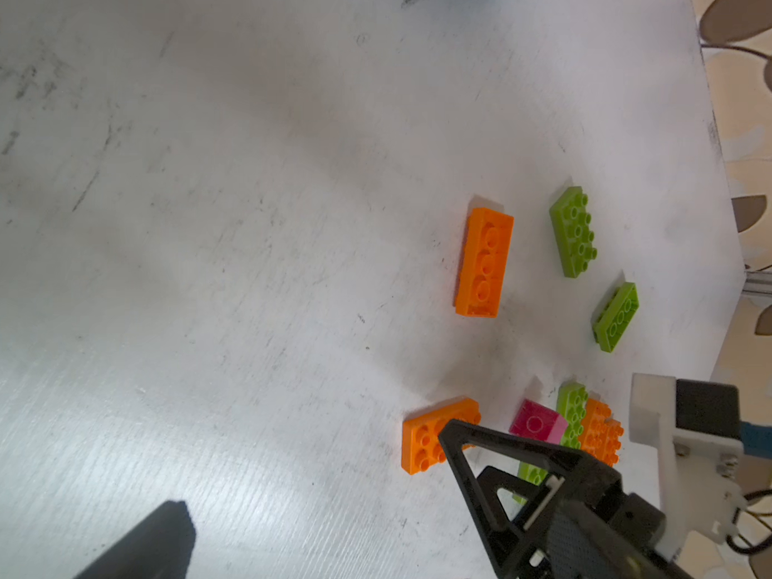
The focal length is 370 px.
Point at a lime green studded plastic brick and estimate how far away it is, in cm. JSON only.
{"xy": [569, 212], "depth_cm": 28.4}
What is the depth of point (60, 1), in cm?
11.9
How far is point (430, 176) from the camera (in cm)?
21.7
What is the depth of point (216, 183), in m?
0.154
